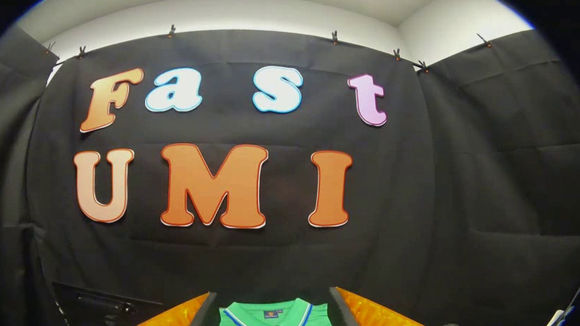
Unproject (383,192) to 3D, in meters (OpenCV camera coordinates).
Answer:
(0.393, 0.128, 0.892)

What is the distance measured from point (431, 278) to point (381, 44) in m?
1.511

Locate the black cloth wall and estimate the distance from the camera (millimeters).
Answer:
(449, 206), 857 millimeters

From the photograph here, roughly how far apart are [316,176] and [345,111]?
1.114 ft

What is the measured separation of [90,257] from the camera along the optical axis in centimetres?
58.7

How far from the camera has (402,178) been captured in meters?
0.923

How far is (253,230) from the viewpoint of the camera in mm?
761

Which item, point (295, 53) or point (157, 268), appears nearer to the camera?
point (157, 268)

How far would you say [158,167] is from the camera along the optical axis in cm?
70.8

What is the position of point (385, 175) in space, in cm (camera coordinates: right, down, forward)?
(40.5, 4.8, 90.8)

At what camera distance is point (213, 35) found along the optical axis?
2.755ft

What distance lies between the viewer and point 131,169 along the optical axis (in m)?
0.682

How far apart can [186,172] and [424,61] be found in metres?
1.474

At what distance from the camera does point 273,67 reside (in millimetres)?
875

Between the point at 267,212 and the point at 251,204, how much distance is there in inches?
2.66

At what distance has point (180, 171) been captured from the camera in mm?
725
